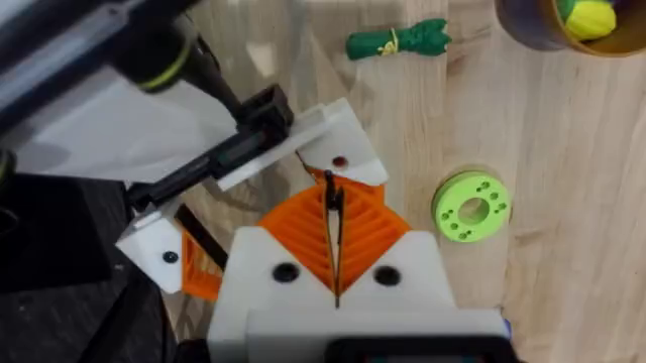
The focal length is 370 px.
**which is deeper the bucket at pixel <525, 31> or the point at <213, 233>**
Probably the point at <213, 233>.

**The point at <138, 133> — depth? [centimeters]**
Approximately 14.5cm.

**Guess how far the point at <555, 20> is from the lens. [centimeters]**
About 28.1cm.

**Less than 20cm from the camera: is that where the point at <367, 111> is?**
no

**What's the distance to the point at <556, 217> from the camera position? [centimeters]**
Depth: 47.1cm.

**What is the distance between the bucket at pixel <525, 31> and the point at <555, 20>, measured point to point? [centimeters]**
roughly 7.6cm

